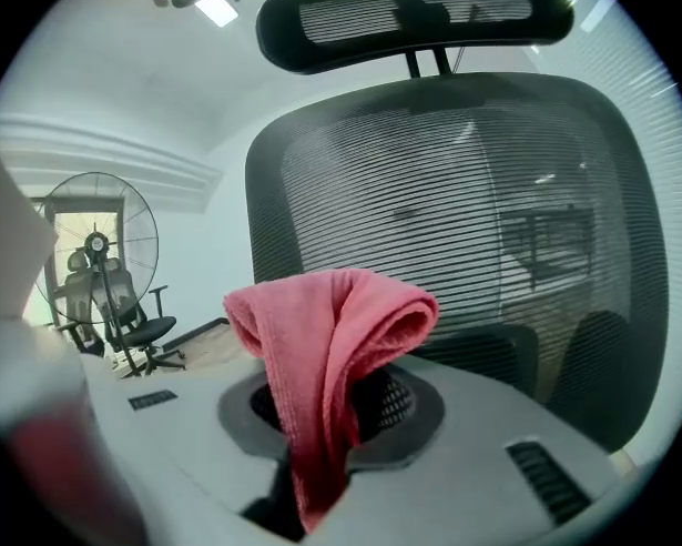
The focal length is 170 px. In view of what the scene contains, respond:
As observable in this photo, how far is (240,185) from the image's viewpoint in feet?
5.19

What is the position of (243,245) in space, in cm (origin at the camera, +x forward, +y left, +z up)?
(166.4, 108.0, 29.2)

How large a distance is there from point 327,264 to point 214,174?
8.354 feet

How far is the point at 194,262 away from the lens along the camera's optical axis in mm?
1777

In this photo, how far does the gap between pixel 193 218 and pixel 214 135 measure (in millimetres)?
1308

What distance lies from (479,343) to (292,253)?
16.4 cm

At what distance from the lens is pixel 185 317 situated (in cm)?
157.8

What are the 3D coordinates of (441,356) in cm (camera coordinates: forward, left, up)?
(9.5, -6.6, -5.6)

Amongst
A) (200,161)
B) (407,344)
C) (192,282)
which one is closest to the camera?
(407,344)

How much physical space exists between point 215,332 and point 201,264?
36.02 inches

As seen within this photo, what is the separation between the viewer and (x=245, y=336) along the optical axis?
7.5 centimetres

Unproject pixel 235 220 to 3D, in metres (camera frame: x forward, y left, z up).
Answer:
(1.655, 1.207, 0.592)

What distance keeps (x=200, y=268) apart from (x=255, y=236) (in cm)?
244.2

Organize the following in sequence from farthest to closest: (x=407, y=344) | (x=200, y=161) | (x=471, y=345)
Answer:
(x=200, y=161) > (x=471, y=345) > (x=407, y=344)

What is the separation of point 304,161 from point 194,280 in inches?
97.38

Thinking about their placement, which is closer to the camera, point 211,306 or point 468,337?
point 468,337

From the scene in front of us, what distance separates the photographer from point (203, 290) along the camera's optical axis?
1847 mm

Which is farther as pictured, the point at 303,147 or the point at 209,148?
the point at 209,148

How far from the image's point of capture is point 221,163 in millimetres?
1634

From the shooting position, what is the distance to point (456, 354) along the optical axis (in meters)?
0.09

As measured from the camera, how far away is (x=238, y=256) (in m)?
1.71

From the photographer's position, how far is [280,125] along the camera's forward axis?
0.17 meters

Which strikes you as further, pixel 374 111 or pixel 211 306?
pixel 211 306
